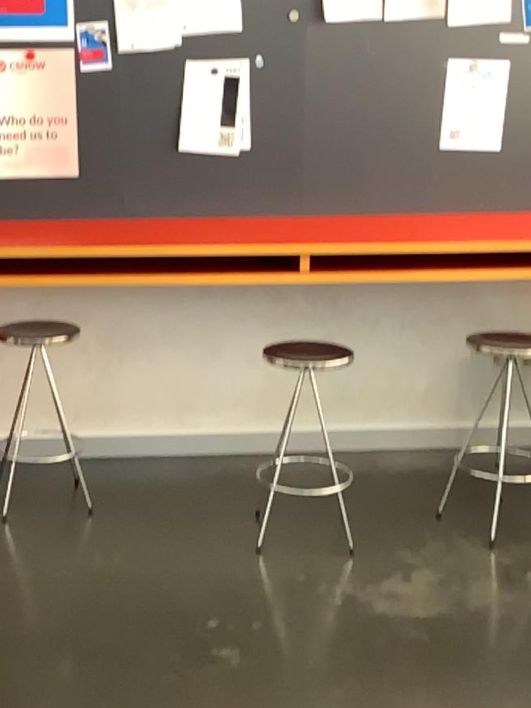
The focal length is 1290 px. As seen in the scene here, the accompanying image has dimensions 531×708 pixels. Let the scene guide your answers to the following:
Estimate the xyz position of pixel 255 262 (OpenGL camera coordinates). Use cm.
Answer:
(-4, 30, -420)

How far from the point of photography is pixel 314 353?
4.49 meters

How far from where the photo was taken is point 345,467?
15.3 ft

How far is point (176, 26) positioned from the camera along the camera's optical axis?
4268mm

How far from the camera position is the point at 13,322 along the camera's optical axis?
4.49m

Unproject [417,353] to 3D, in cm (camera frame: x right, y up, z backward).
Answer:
(56, 0, -481)

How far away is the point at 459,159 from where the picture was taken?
4.50 metres

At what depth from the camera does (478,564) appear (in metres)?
3.87

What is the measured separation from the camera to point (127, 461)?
467 centimetres

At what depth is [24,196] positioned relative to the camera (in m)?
4.31

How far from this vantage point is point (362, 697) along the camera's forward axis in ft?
10.2

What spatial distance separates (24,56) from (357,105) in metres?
1.14

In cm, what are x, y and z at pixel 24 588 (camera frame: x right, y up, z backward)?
(-69, -67, -364)
